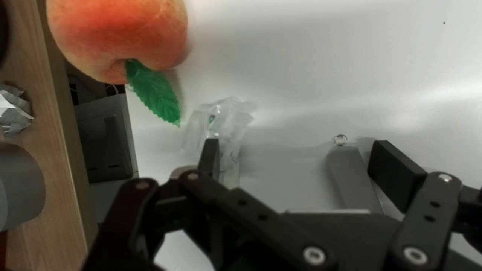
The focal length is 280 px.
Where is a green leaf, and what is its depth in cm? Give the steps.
Pixel: (151, 86)
Opposite edges: (142, 101), (168, 82)
Apparent size = √((168 - 142)² + (101 - 82)²) = 32 px
Actual size ≈ 2.0 cm
Distance from the camera = focal length × actual size / apparent size = 280 × 2.0 / 32 = 17.5 cm
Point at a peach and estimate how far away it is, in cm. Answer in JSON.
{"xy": [107, 31], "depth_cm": 13.1}
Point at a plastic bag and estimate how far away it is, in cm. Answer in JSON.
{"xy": [220, 121], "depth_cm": 18.4}
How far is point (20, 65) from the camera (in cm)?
36.3
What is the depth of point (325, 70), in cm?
15.9
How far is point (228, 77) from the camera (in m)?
0.18
